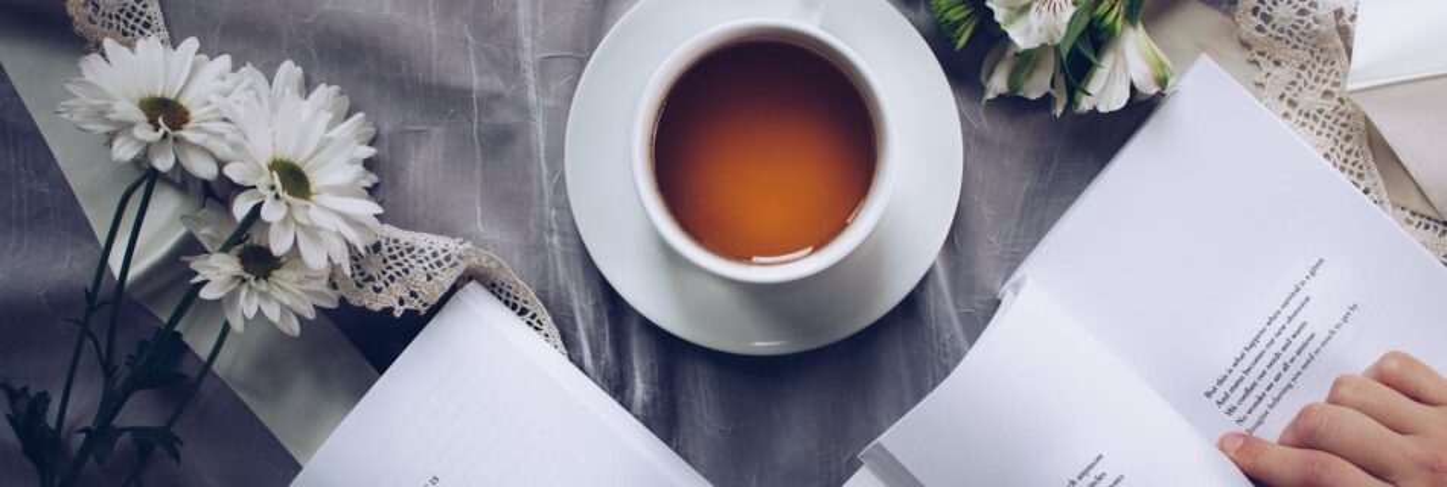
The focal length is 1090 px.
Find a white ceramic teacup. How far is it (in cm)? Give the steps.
Pixel: (782, 34)
Opposite edges: (754, 19), (773, 280)
Size in pixels = √((773 − 754)² + (280 − 19)²) = 262 px
Actual size ≈ 8.5 cm
Distance from the camera = focal length × actual size ÷ size in pixels = 1090 × 8.5 ÷ 262 = 35.4 cm
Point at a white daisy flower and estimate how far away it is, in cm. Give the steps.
Pixel: (302, 166)
Opposite edges: (249, 67), (349, 273)
Size in pixels = √((349 − 249)² + (273 − 67)²) = 229 px
Actual size ≈ 7.6 cm
Distance from the camera = focal length × actual size ÷ size in pixels = 1090 × 7.6 ÷ 229 = 36.2 cm
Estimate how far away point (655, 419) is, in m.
0.410
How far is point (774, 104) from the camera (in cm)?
38.8
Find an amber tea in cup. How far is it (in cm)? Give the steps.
Pixel: (763, 151)
Opposite edges: (664, 201), (865, 99)
Size in pixels = √((865 − 664)² + (201 − 99)²) = 225 px
Actual size ≈ 8.0 cm
Distance from the camera = focal length × actual size ÷ size in pixels = 1090 × 8.0 ÷ 225 = 38.8 cm
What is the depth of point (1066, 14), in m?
0.363
